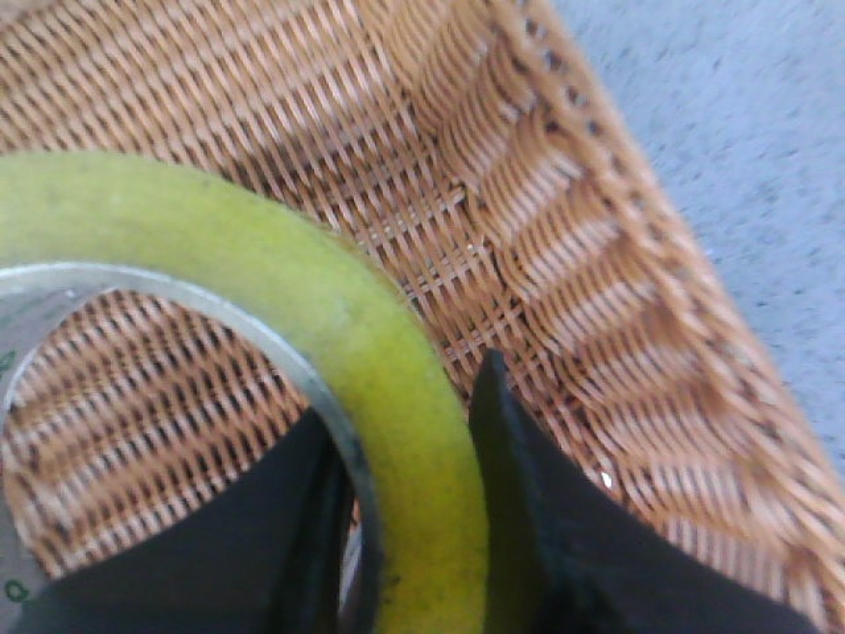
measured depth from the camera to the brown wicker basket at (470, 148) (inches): 8.3
